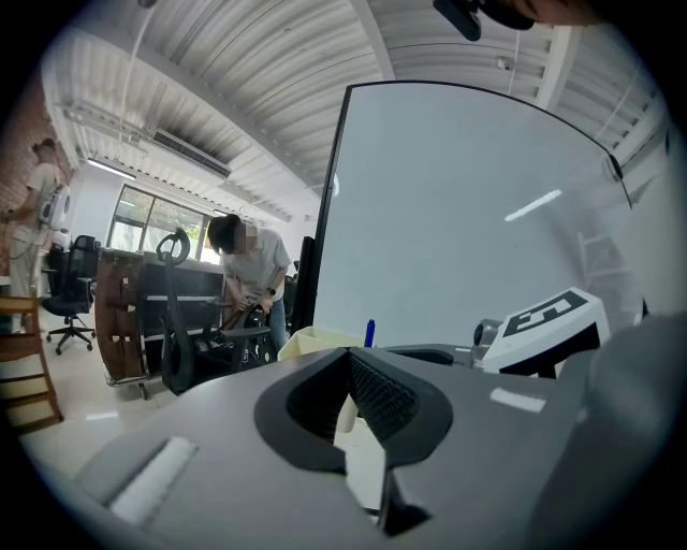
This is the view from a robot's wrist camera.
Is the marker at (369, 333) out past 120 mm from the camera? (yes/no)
yes

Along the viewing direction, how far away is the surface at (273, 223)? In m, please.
Somewhere near 4.421 m.

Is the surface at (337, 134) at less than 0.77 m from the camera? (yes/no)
yes

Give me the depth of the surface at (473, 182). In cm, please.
It's 24.0 cm away.

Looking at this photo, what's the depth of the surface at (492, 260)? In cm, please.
The surface at (492, 260) sits about 21.9 cm away.

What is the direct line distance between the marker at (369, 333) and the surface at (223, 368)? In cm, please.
It comes to 87.5 cm.

